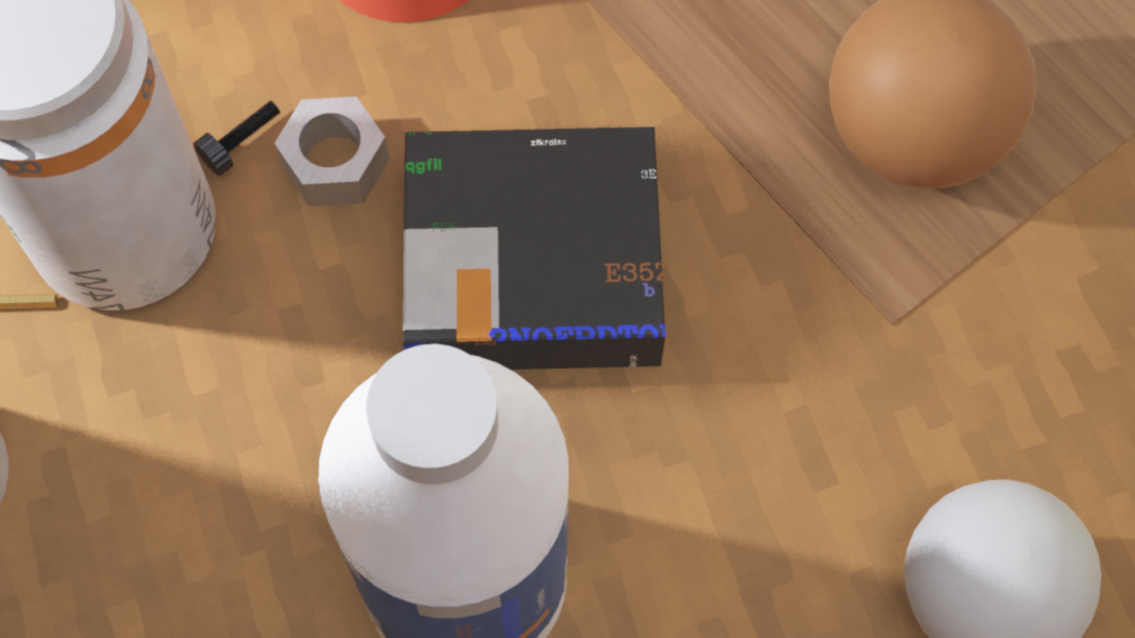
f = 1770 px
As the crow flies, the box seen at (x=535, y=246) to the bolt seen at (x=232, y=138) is 116 mm.
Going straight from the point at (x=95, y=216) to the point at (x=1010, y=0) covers 330 mm.
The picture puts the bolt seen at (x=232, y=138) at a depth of 602 mm.
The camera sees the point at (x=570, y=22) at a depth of 631 mm.
